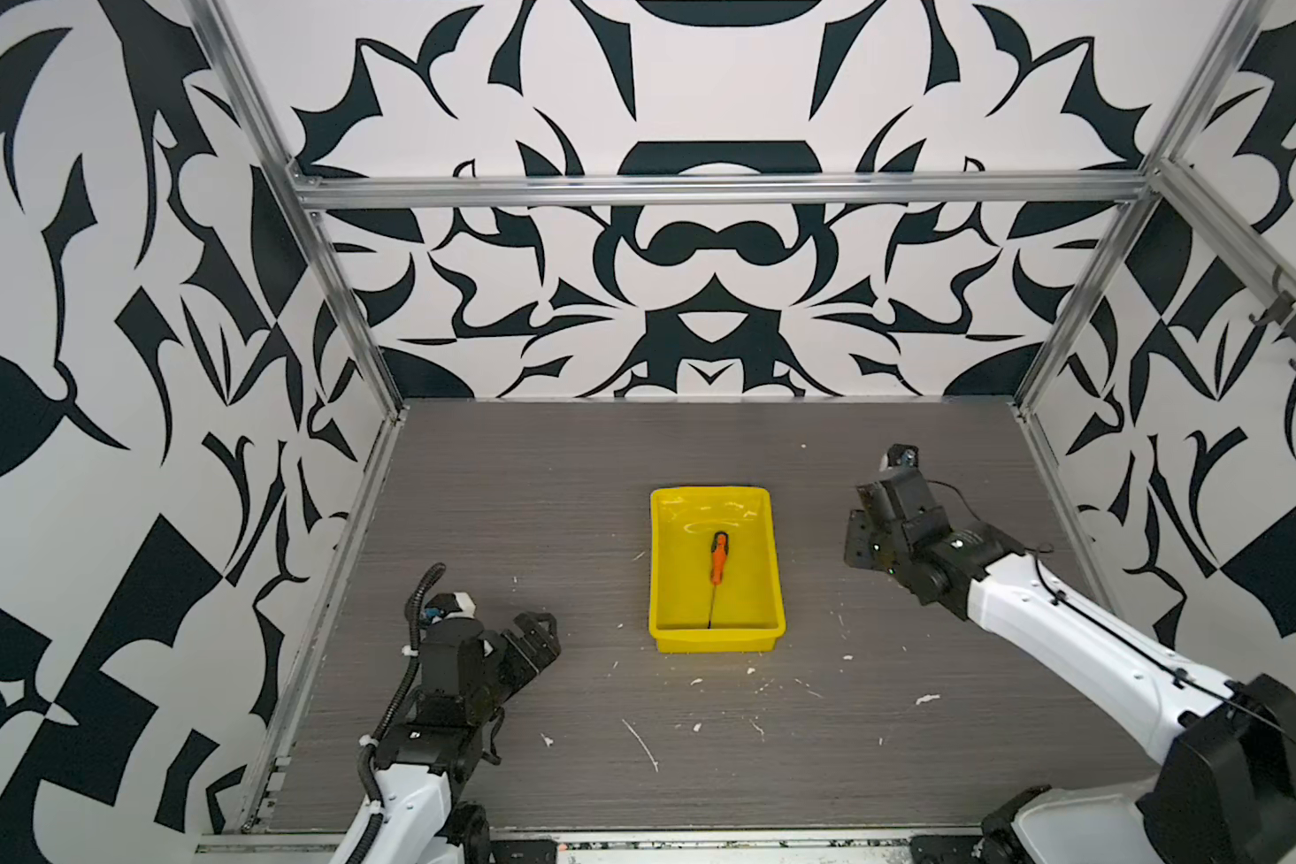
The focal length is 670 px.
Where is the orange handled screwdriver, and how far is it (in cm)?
(720, 546), 100.7 cm
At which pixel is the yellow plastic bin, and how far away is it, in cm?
(716, 586), 98.3 cm
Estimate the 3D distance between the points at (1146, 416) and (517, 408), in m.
1.027
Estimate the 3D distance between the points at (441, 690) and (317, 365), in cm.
64.8
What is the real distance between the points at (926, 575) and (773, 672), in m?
0.375
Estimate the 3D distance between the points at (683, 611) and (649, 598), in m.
0.086
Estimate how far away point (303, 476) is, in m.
1.009
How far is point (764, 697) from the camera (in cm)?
89.0
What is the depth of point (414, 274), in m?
1.080
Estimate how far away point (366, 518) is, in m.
1.113
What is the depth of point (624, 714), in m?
0.875
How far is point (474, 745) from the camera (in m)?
0.647
